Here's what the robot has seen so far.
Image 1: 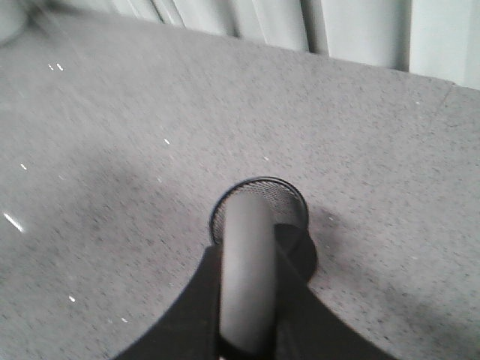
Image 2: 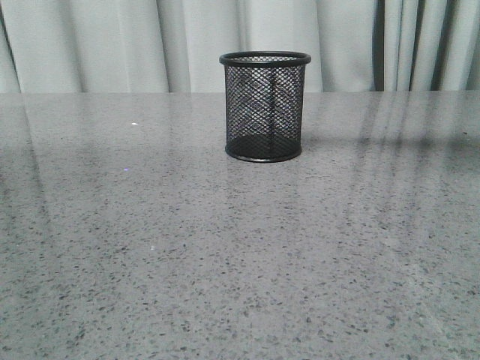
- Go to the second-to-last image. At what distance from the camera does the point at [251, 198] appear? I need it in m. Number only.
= 0.089
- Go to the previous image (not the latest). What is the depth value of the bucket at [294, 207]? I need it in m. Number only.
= 0.331
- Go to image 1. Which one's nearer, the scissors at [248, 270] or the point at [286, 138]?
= scissors at [248, 270]
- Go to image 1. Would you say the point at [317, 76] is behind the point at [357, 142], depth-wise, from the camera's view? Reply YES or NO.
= YES
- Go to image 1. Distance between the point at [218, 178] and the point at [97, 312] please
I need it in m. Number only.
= 0.209
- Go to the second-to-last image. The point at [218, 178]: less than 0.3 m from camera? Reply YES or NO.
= NO
